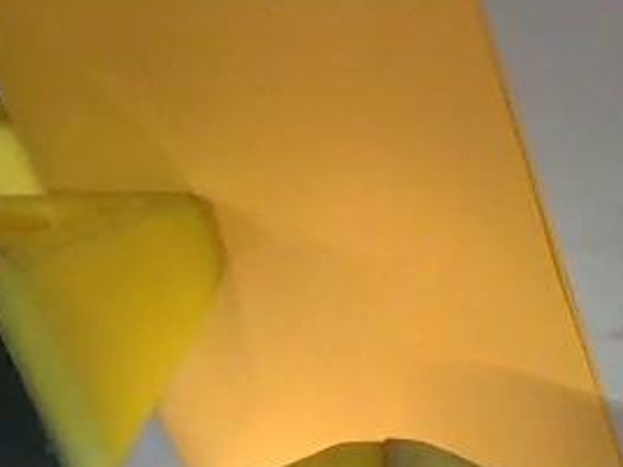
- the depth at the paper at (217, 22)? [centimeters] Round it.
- 12 centimeters
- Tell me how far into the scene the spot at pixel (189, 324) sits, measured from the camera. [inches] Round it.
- 5 inches
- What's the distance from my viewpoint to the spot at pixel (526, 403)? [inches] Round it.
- 5 inches
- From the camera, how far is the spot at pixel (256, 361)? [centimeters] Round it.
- 16 centimeters
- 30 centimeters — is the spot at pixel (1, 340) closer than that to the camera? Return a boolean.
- true
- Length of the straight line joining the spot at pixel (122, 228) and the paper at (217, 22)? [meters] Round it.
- 0.03 meters
